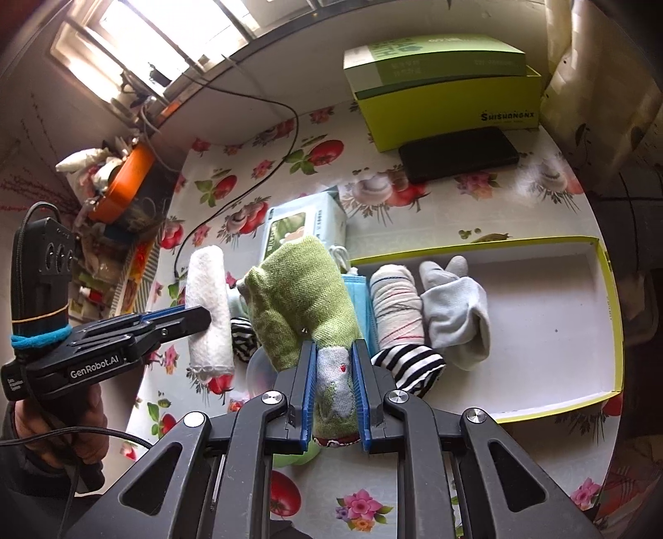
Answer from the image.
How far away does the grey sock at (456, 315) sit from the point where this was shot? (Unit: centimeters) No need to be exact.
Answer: About 18 centimetres
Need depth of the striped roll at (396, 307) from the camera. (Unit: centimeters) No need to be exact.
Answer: About 21 centimetres
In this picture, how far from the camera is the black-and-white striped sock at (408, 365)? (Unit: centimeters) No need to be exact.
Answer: About 18 centimetres
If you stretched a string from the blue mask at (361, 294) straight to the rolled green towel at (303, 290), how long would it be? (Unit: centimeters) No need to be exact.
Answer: About 11 centimetres
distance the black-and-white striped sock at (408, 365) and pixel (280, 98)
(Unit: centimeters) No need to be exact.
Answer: About 54 centimetres
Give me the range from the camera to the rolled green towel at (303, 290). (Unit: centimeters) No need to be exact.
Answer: About 13 centimetres
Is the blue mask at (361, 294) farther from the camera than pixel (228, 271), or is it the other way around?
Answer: Pixel (228, 271)
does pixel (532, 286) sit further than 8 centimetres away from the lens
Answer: Yes
